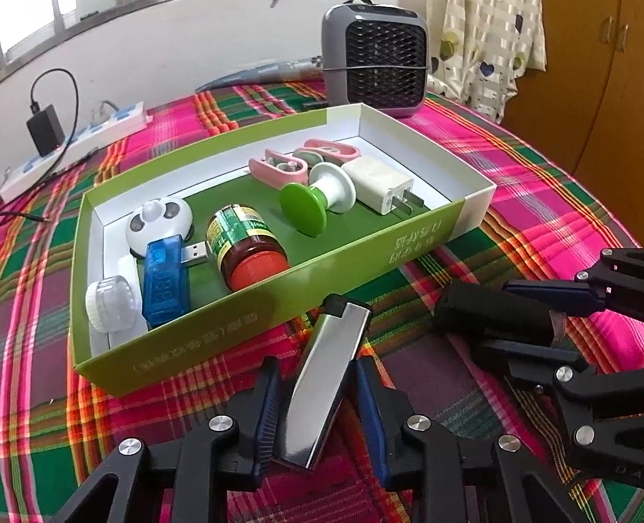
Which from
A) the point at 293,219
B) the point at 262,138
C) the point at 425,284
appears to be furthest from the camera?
the point at 262,138

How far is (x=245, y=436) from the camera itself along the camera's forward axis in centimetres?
7.1

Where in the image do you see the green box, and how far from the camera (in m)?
(237, 317), 0.116 m

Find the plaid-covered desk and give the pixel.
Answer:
(539,207)

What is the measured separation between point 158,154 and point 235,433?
0.277 m

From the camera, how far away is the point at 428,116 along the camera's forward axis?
331 millimetres

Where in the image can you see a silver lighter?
(326,380)

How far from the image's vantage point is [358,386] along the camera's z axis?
0.338 ft

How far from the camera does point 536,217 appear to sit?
0.665ft

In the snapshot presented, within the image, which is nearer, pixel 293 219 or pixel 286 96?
pixel 293 219

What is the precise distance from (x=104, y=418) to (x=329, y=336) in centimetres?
11.4

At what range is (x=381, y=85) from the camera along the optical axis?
26.8 centimetres

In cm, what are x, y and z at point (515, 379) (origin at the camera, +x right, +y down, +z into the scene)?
(7.9, 4.6, 9.9)

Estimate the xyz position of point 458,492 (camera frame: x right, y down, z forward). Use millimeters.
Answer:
(30, 49, 47)

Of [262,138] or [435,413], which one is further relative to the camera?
[262,138]

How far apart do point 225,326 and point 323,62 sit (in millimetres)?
274

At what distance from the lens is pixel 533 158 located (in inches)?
11.06

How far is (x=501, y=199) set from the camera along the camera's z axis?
0.701 feet

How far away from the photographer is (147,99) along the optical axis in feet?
1.529

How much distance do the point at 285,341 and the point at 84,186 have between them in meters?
0.276
